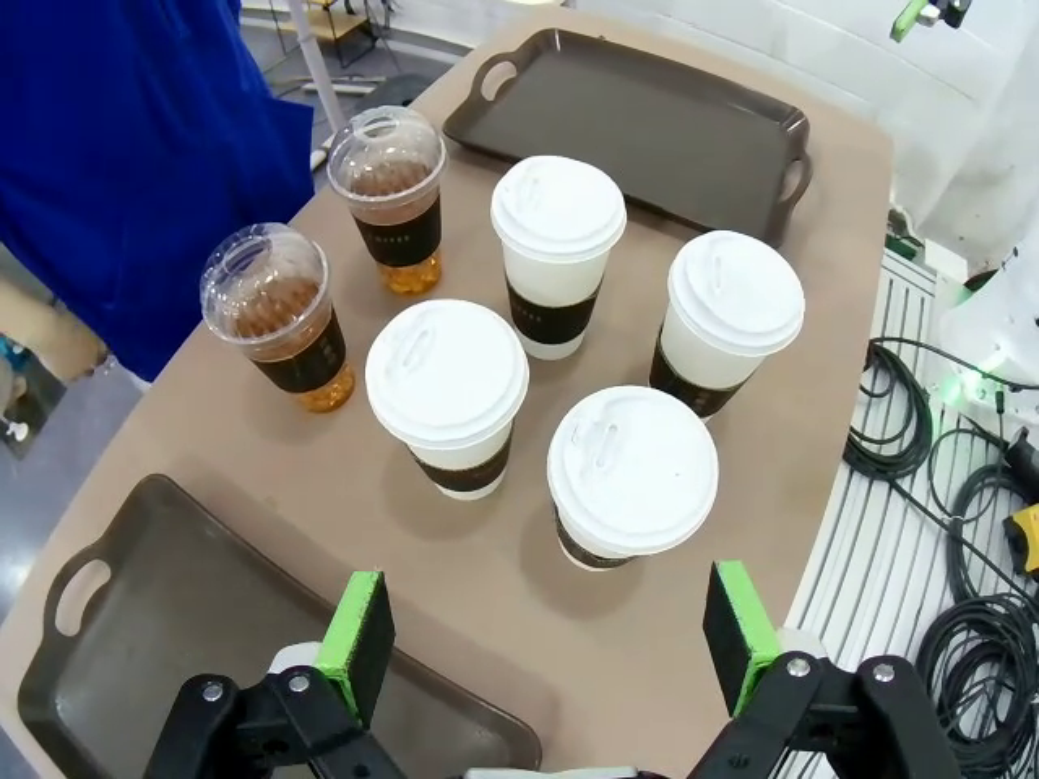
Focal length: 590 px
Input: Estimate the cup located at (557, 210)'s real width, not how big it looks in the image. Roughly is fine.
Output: 76 mm.
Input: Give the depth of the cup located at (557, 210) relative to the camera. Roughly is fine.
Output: 364 mm.
